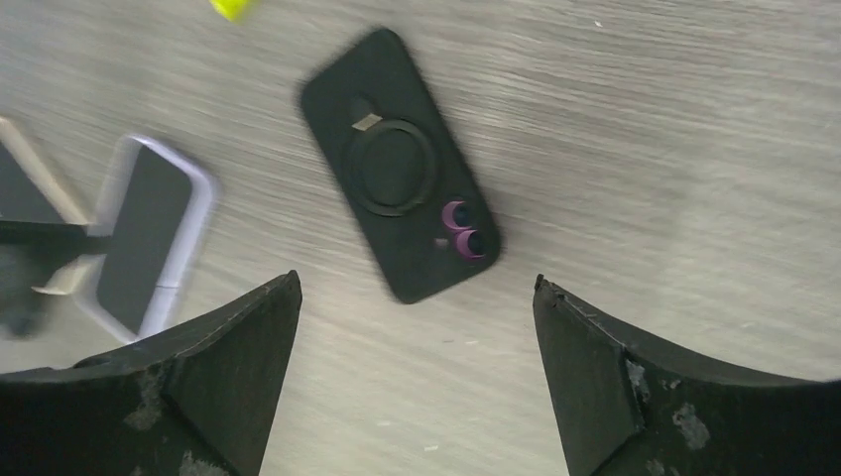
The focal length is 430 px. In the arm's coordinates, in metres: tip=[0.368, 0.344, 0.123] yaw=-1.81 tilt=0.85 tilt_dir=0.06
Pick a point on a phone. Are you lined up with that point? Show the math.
Phone: at (156, 203)
Going straight down, the gripper lands at: (472, 257)
Error right in the picture ≈ -0.233 m
Error up in the picture ≈ 0.031 m
Picture right, in the arm's axes = (cos(yaw), sin(yaw)) = (cos(-1.81), sin(-1.81)) = (-0.237, -0.972)
Picture up, in the arm's axes = (-sin(yaw), cos(yaw)) = (0.972, -0.237)
Move = error right · picture right + error up · picture up = -0.233 · (-0.237, -0.972) + 0.031 · (0.972, -0.237) = (0.085, 0.219) m
Goal = tip + move = (0.368, 0.344) + (0.085, 0.219) = (0.453, 0.563) m
Length of the move = √(0.085² + 0.219²) = 0.235 m
Lined up (within 0.02 m)? 0.235 ≥ 0.02, so no
